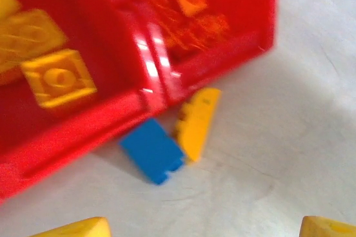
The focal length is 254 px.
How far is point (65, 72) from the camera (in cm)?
16.8
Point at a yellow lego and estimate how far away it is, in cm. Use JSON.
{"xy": [197, 121], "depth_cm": 19.7}
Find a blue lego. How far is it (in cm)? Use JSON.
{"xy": [151, 151], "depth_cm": 18.3}
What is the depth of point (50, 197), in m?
0.186
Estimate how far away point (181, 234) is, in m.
0.204
